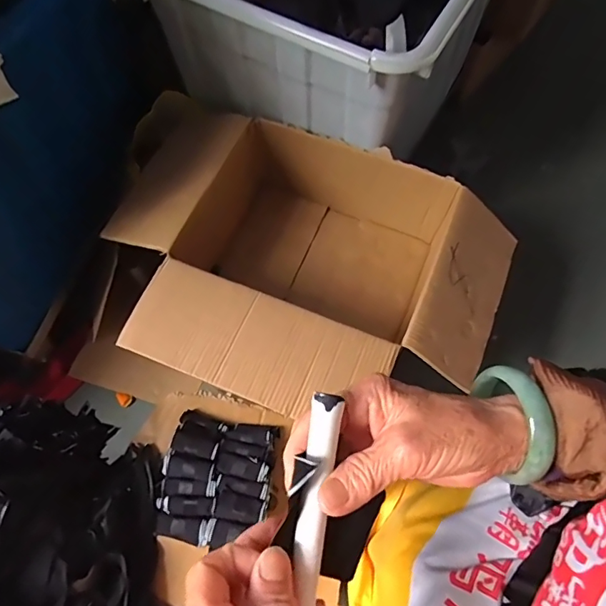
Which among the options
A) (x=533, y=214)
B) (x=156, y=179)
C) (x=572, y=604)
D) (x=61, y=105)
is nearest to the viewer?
(x=572, y=604)

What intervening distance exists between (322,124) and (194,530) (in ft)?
2.58

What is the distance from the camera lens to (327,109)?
94.1 cm

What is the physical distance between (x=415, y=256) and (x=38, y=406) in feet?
2.74

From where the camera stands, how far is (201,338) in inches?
31.65

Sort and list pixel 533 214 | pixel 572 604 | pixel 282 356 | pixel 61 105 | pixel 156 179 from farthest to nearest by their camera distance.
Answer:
1. pixel 533 214
2. pixel 156 179
3. pixel 61 105
4. pixel 282 356
5. pixel 572 604

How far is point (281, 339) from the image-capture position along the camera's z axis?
809mm

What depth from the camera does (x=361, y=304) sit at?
1.12 meters

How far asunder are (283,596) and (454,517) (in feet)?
0.56

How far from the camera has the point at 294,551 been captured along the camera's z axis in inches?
9.93

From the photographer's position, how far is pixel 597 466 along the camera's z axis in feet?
0.79

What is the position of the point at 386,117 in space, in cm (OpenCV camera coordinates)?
(15.8, -35.3, 89.8)

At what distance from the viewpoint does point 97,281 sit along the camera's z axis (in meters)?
1.32

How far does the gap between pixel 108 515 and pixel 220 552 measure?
0.53 m

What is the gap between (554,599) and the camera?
22.6cm

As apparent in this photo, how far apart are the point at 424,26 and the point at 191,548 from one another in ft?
2.96

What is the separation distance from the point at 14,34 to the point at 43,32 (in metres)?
0.05

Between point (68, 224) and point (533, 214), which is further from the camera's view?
point (533, 214)

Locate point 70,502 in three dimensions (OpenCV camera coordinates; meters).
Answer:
(-0.331, 0.283, 0.671)

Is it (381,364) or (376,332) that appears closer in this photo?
(381,364)

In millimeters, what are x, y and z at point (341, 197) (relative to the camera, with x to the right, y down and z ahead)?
(94, -253, 1134)

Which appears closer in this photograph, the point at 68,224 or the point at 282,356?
the point at 282,356

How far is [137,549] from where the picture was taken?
2.224 feet
